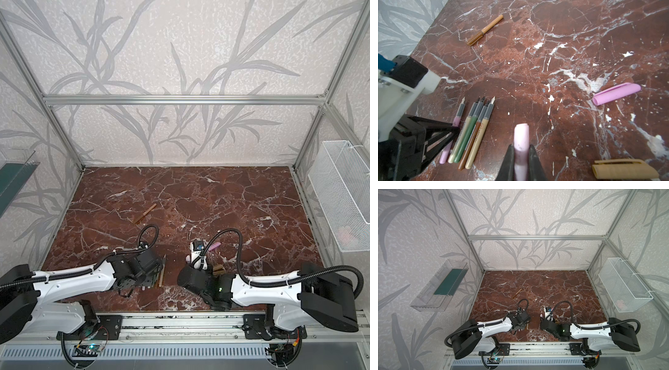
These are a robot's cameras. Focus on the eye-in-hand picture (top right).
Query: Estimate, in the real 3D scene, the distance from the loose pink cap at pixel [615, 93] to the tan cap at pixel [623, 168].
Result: 9 cm
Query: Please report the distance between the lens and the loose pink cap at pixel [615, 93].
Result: 15 cm
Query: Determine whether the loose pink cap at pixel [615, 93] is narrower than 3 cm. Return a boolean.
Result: true
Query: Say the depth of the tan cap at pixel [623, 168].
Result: 12 cm
